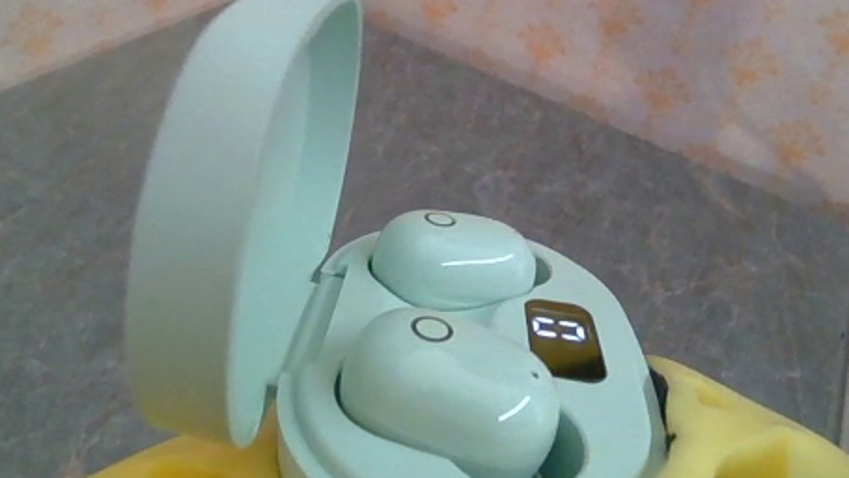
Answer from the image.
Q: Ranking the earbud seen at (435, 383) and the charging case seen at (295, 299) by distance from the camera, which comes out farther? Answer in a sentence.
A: Of the earbud seen at (435, 383) and the charging case seen at (295, 299), the one sitting further away is the charging case.
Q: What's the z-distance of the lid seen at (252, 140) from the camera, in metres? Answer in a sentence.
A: Along the camera's viewing axis, the lid seen at (252, 140) is 0.05 metres out.
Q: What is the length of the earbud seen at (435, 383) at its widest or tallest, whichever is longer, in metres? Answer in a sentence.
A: At full length, the earbud seen at (435, 383) measures close to 0.02 metres.
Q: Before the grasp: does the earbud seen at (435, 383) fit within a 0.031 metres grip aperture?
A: yes
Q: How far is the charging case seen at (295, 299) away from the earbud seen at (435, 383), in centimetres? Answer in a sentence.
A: distance from the charging case seen at (295, 299) to the earbud seen at (435, 383) is roughly 3 centimetres
